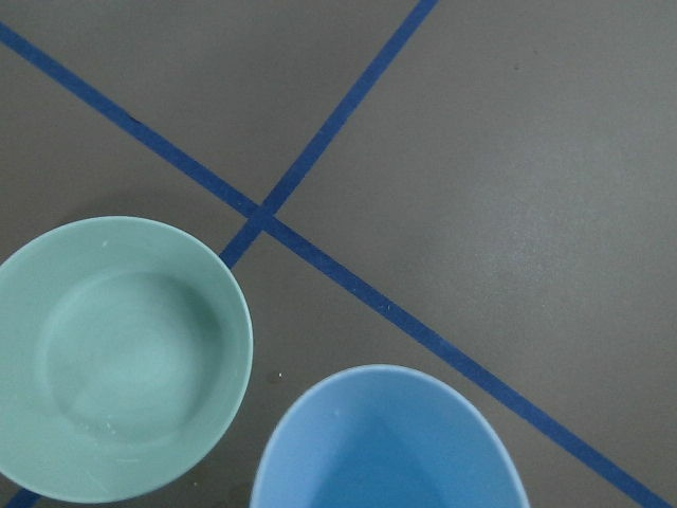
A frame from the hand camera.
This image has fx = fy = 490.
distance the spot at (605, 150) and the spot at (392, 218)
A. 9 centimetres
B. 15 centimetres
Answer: B. 15 centimetres
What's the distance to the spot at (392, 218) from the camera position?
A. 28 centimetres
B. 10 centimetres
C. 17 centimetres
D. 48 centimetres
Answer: A. 28 centimetres
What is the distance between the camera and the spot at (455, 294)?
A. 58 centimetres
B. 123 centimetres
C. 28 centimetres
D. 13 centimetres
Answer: C. 28 centimetres
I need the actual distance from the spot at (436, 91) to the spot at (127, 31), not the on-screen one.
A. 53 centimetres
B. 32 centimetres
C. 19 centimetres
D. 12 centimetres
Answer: C. 19 centimetres
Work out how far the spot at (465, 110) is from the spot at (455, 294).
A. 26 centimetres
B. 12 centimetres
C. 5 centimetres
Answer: B. 12 centimetres
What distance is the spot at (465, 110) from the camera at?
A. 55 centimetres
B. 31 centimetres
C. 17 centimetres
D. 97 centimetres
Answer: B. 31 centimetres
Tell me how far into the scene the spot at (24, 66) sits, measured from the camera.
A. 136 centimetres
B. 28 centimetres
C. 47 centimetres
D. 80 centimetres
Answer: B. 28 centimetres
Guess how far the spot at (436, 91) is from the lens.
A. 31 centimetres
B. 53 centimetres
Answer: A. 31 centimetres
